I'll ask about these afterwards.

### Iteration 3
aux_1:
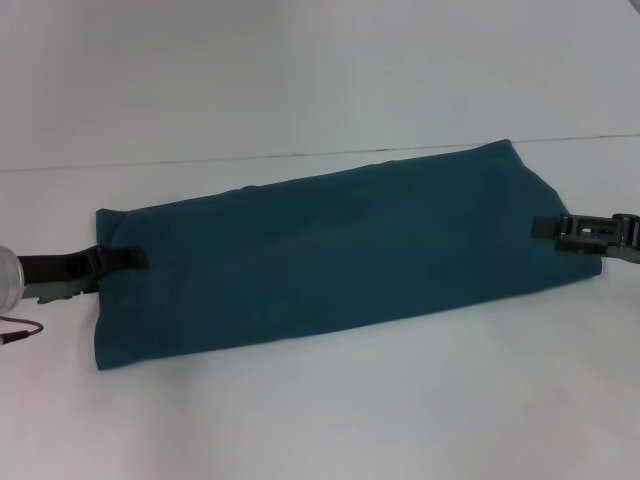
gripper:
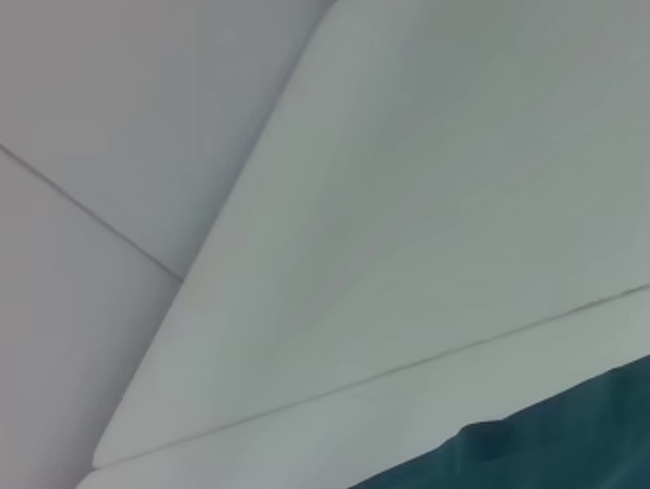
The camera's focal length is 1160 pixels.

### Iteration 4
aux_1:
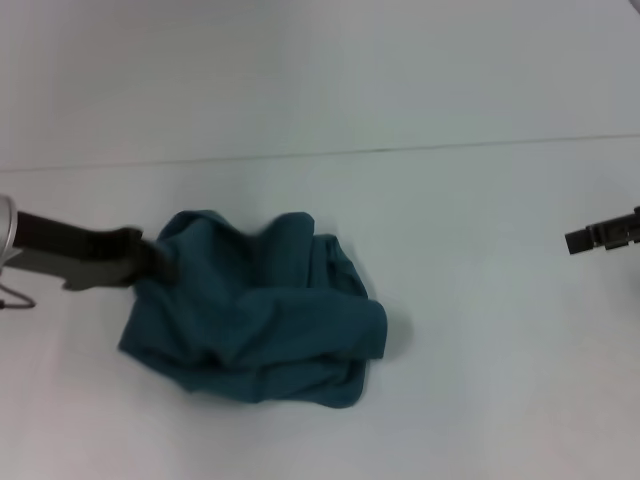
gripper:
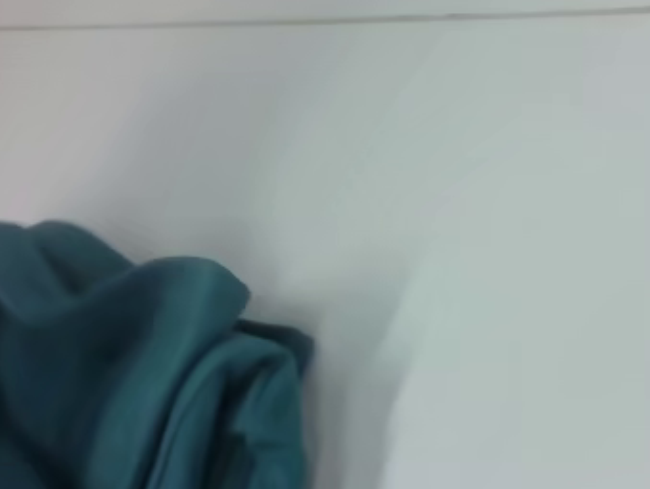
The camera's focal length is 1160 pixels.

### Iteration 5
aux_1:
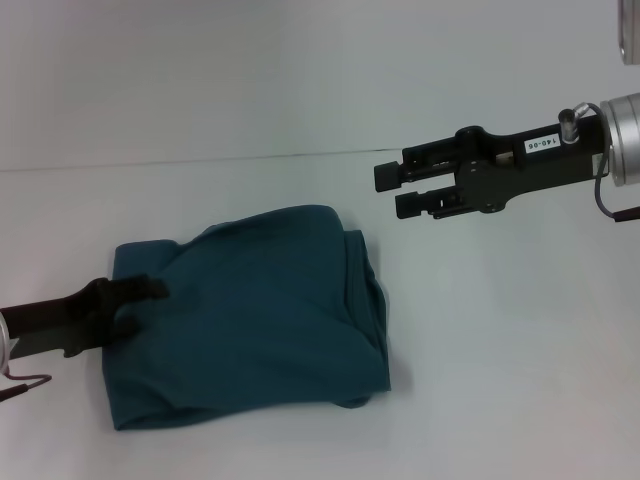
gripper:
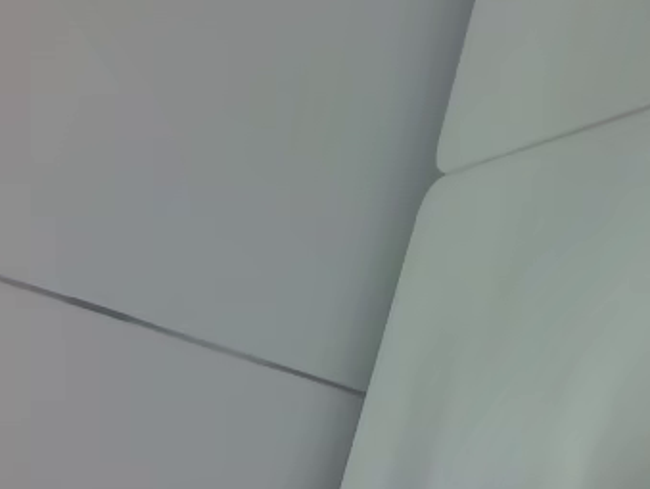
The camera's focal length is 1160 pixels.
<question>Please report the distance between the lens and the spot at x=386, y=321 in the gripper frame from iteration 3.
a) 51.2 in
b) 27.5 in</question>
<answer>b</answer>
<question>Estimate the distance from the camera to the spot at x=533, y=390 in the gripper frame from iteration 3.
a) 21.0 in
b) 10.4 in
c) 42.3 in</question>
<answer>a</answer>
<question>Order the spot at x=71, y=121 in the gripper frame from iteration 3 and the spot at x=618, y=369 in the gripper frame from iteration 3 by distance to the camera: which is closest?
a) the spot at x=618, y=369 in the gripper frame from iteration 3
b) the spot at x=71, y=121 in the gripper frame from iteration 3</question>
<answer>a</answer>
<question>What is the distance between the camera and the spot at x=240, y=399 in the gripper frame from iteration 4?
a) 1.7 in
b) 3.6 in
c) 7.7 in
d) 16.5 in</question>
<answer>d</answer>
